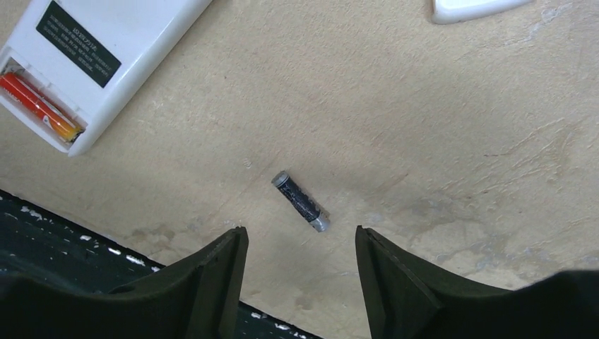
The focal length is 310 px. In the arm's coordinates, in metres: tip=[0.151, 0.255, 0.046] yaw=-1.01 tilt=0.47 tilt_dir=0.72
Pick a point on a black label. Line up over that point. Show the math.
Black label: at (61, 30)
Going straight down, the gripper lands at: (305, 201)
Gap right in the picture ≈ -0.111 m
Gap up in the picture ≈ 0.090 m
Picture right, in the arm's axes = (cos(yaw), sin(yaw)) = (cos(-1.01), sin(-1.01)) = (0.532, -0.847)
Picture up, in the arm's axes = (-sin(yaw), cos(yaw)) = (0.847, 0.532)
Move = gap right × picture right + gap up × picture up = -0.111 × (0.532, -0.847) + 0.090 × (0.847, 0.532) = (0.017, 0.142) m
Goal = tip + move = (0.151, 0.255) + (0.017, 0.142) = (0.168, 0.397) m
Length of the move = √(0.017² + 0.142²) = 0.143 m
Lined up already (within 0.02 m)? 0.143 ≥ 0.02, so no
